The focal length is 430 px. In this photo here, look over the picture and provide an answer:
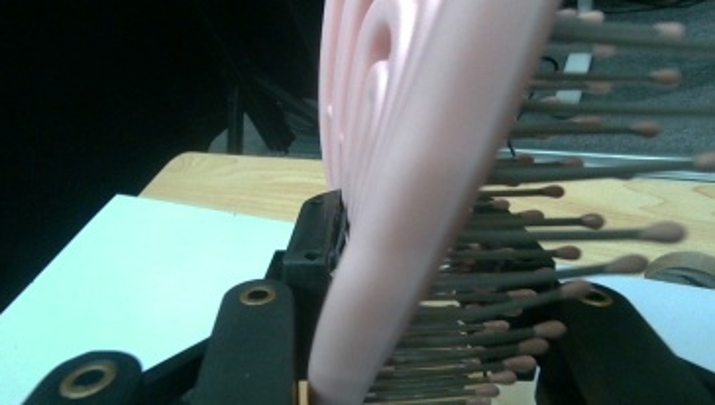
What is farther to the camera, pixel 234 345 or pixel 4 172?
pixel 4 172

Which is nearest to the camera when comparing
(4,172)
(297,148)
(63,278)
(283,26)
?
(63,278)

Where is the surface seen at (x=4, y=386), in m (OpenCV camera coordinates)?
(-0.289, 0.151, 0.346)

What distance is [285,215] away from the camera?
1.326 ft

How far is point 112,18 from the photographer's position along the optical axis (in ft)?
3.504

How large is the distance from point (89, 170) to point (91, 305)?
31.16 inches

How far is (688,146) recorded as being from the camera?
3.457ft

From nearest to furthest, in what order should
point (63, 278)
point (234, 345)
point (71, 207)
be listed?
1. point (234, 345)
2. point (63, 278)
3. point (71, 207)

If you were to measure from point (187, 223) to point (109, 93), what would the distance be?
0.853 metres

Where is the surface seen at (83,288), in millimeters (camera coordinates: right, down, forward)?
(-260, 81, 401)

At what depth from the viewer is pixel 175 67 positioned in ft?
4.123

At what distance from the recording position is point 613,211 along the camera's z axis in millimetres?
294

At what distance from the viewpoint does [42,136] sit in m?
0.930

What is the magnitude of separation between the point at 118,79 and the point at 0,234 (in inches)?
18.13

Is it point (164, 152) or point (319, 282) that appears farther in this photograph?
point (164, 152)

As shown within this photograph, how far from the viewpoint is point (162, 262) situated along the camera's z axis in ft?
1.273

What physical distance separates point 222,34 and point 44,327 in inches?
42.97

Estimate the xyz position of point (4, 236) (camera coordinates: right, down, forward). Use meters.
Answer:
(-0.725, 0.071, 0.869)

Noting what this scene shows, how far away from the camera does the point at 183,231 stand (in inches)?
16.23

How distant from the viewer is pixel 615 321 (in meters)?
0.067

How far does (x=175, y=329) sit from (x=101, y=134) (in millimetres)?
922

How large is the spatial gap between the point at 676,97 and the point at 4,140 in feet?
5.397

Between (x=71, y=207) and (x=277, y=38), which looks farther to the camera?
(x=277, y=38)
